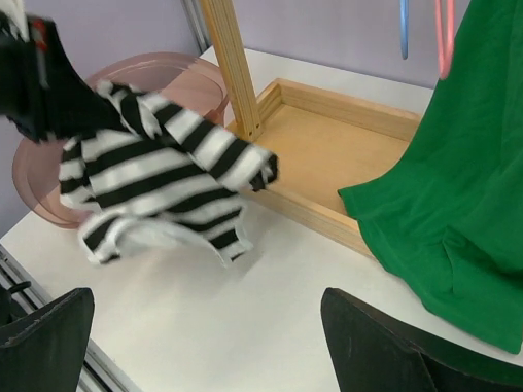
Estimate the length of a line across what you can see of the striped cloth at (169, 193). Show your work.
Actual size ≈ 22.1 cm
Edge pixels: (63, 154), (240, 220)
Apparent size = √((240 − 63)² + (220 − 154)²) = 189 px
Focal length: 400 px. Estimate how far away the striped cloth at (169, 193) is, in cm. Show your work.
Depth = focal length × actual size ÷ apparent size = 400 × 22.1 ÷ 189 = 46.8 cm
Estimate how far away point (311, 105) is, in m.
0.749
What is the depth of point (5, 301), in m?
0.584
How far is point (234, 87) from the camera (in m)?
0.659
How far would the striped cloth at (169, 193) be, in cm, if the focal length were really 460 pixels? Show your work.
Depth = focal length × actual size ÷ apparent size = 460 × 22.1 ÷ 189 = 53.8 cm
